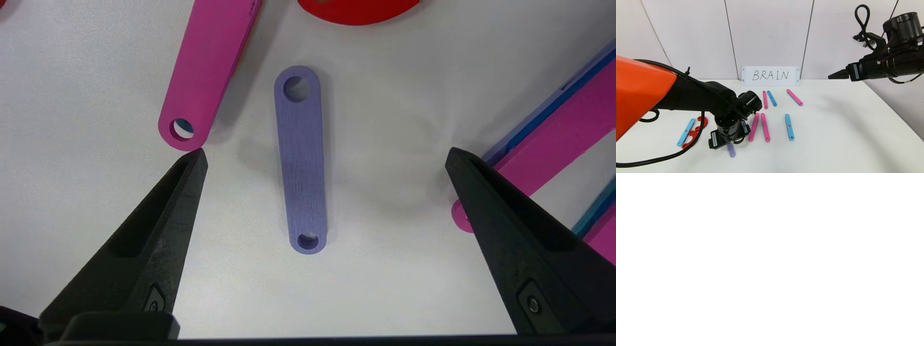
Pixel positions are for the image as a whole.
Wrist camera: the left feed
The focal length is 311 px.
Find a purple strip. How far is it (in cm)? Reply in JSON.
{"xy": [301, 159], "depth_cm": 13.4}
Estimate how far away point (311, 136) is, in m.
0.129
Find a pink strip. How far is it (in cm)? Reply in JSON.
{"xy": [207, 73], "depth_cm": 11.4}
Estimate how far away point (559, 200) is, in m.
0.140
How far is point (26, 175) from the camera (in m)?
0.149
